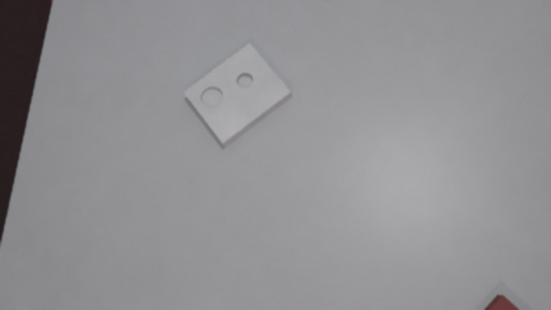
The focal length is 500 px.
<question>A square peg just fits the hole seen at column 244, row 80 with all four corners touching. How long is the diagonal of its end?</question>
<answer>about 1.2 cm</answer>
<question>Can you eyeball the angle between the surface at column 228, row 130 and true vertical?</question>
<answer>about 90 degrees</answer>
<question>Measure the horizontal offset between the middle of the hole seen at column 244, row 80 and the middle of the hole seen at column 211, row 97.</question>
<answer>about 2.7 cm</answer>
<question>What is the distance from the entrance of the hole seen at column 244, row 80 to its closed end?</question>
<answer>about 0.5 cm</answer>
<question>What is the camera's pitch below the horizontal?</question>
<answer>about 74 degrees</answer>
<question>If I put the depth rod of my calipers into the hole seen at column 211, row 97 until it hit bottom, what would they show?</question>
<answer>about 0.4 cm</answer>
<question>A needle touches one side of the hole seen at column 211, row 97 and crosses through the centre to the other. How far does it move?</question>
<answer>about 1.7 cm</answer>
